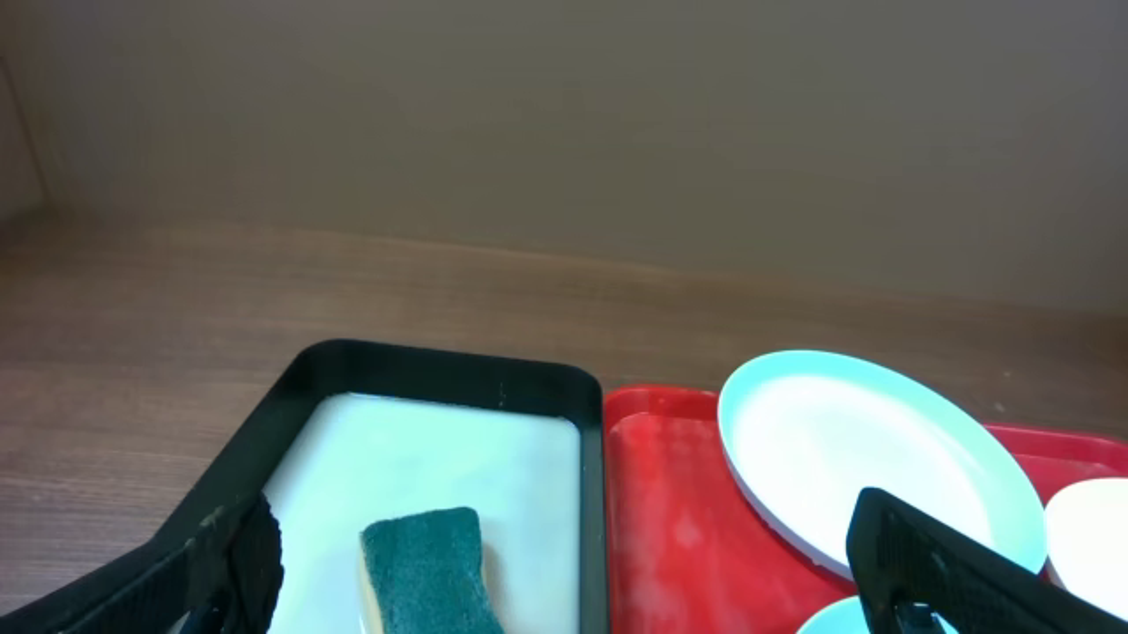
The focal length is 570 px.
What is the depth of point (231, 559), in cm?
8.3
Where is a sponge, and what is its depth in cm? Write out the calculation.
Pixel: (425, 597)
Edge pixels: (360, 576), (479, 570)
Apparent span = √((479 - 360)² + (576 - 570)²) = 119 px
Physical span ≈ 5.0 cm
Depth = focal length · physical span / apparent span = 570 · 5.0 / 119 = 23.9 cm
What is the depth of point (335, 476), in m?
0.314
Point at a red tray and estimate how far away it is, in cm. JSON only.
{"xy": [707, 573], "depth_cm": 28.8}
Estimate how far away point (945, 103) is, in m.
0.536
